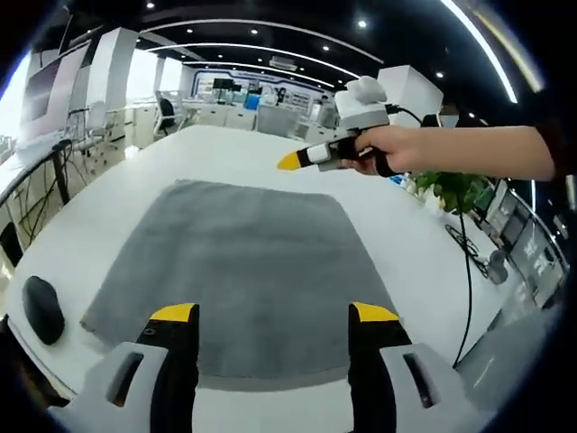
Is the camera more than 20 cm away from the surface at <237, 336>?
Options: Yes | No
No
